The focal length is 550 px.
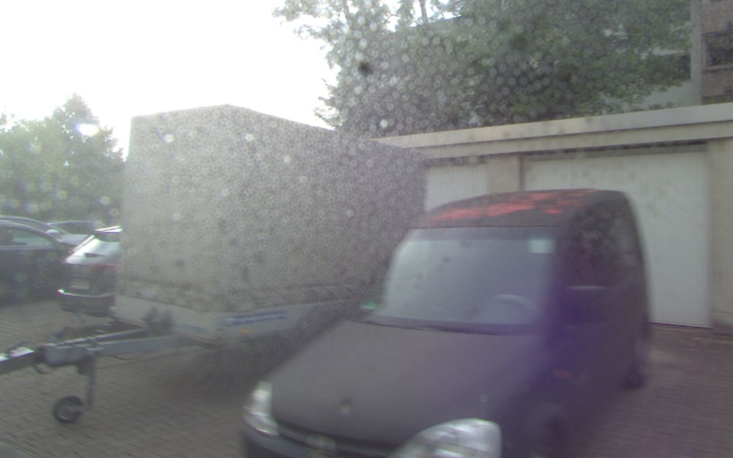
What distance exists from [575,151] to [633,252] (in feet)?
10.1

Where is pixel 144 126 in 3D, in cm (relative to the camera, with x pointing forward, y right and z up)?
(555, -211, 95)

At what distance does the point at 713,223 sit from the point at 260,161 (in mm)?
5297

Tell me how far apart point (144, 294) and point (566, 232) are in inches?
153

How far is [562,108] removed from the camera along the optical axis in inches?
632

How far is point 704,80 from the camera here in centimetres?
2227

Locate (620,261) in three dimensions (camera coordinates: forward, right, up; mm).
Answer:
(4068, 1945, -242)

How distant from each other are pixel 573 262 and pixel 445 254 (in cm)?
147

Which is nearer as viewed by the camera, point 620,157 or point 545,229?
point 545,229

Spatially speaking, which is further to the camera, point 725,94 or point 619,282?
point 725,94

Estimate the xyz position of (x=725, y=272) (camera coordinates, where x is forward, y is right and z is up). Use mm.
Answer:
(6150, 4256, -502)

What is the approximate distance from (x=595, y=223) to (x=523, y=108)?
1256 cm

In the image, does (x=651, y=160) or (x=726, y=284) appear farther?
(x=651, y=160)

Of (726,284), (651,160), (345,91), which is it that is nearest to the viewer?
(726,284)

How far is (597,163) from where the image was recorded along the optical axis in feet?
23.7

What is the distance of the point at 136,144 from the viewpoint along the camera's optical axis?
18.5ft

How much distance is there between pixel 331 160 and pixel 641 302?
10.5 ft

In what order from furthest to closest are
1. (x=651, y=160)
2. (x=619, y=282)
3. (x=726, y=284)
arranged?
(x=651, y=160), (x=726, y=284), (x=619, y=282)

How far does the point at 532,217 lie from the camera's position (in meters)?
3.70

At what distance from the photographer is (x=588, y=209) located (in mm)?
3931

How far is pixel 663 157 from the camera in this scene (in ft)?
21.9

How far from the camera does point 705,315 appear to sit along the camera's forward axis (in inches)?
253

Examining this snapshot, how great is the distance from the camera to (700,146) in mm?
6406
